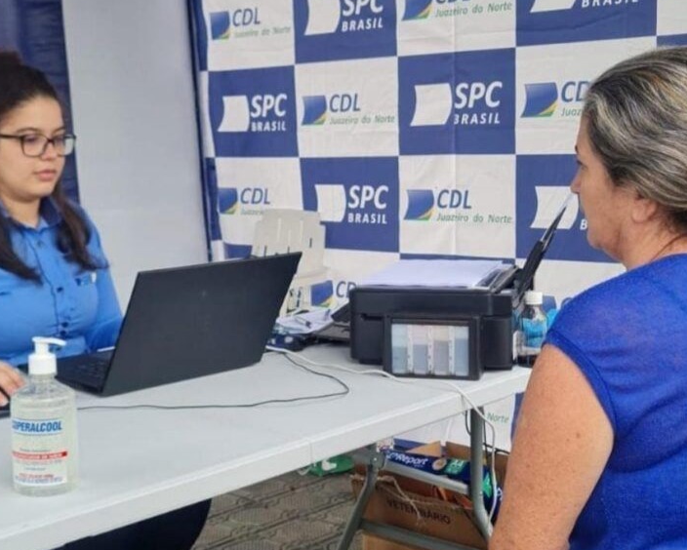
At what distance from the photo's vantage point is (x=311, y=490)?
3.25m

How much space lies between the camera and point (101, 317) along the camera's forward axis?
6.84ft

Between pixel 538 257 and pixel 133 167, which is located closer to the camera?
pixel 538 257

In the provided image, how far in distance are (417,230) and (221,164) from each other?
1040mm

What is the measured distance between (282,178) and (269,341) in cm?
181

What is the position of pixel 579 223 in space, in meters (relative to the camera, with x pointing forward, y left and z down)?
(2.91, -0.72, -0.16)

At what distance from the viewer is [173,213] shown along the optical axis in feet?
12.8

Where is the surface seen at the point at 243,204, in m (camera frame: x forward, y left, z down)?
(3.86, 0.41, -0.29)

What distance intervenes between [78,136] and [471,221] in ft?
5.03

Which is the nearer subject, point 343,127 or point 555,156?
point 555,156

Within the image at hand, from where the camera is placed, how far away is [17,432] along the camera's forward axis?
3.76 feet

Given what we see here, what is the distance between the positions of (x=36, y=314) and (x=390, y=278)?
70 cm

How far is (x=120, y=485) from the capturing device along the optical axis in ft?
3.90

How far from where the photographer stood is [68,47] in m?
3.52

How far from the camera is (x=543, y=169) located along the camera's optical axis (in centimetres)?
297

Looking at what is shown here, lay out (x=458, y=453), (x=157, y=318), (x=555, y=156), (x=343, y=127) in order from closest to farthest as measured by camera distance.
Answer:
(x=157, y=318) → (x=458, y=453) → (x=555, y=156) → (x=343, y=127)

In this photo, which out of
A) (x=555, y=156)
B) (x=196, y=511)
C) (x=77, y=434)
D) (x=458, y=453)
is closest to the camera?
(x=77, y=434)

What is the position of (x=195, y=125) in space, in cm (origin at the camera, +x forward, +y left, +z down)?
(399, 62, -63)

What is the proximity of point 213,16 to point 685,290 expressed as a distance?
3.14 metres

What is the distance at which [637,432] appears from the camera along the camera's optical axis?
973mm

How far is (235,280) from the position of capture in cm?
162

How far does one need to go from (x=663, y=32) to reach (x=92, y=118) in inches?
82.8

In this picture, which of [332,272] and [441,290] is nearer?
[441,290]
